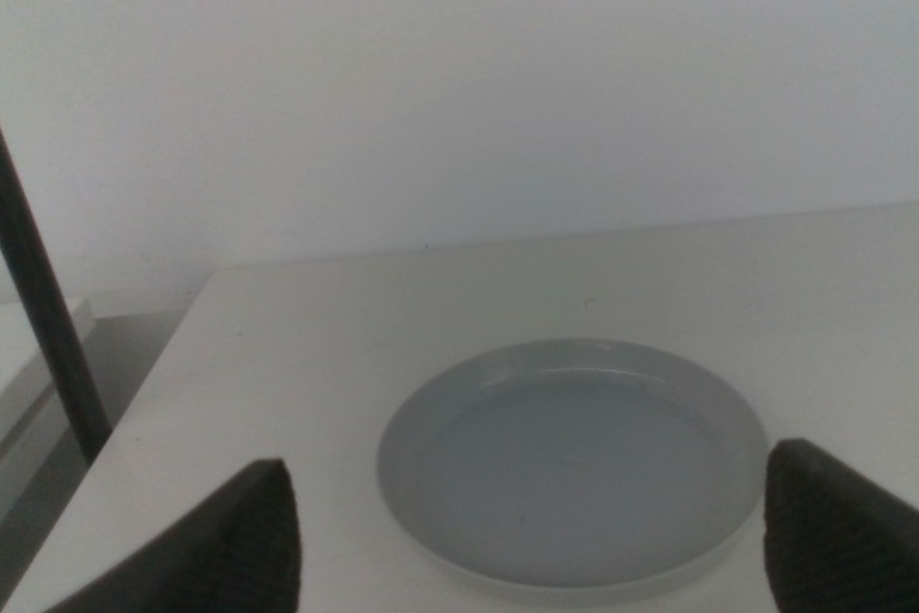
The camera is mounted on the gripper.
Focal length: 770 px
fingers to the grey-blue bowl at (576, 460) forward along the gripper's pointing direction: 229 millimeters
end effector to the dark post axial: 280 millimeters
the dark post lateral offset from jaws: Left: 250 millimeters
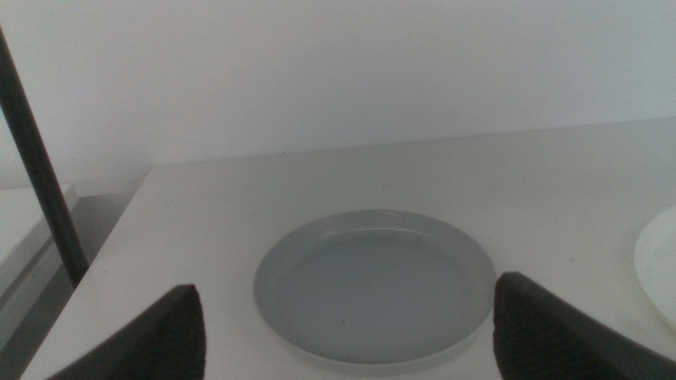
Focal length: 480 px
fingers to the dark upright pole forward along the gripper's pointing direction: 279 millimeters
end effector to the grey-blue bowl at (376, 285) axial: 229 millimeters
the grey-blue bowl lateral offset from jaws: Right: 27 millimeters
